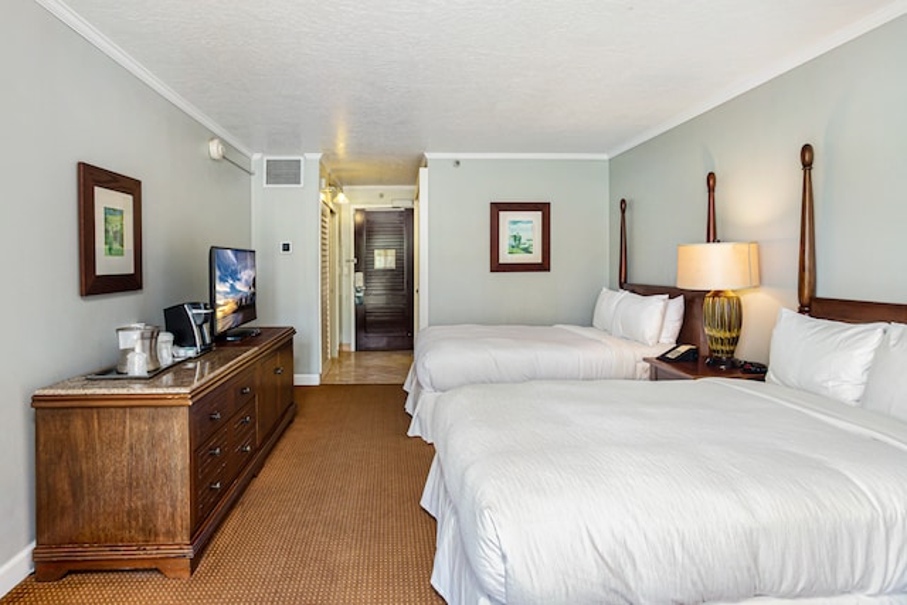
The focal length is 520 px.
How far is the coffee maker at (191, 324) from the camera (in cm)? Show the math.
Edges: (196, 302), (196, 353)
Real size parallel to the image plane ~ 30.2 cm
Apparent size = 353 - 302 = 51 px
Distance from the camera = focal length * real size / apparent size = 520 * 30.2 / 51 = 307.9 cm
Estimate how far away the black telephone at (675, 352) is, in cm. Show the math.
Edges: (657, 357), (698, 355)
Real size parallel to the image plane ~ 27.0 cm
Apparent size = sqrt((698 - 657)**2 + (357 - 355)**2) = 41 px
Distance from the camera = focal length * real size / apparent size = 520 * 27.0 / 41 = 342.4 cm
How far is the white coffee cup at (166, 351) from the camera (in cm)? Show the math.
Edges: (165, 331), (165, 366)
Real size parallel to the image plane ~ 18.1 cm
Apparent size = 366 - 331 = 35 px
Distance from the camera = focal length * real size / apparent size = 520 * 18.1 / 35 = 268.9 cm
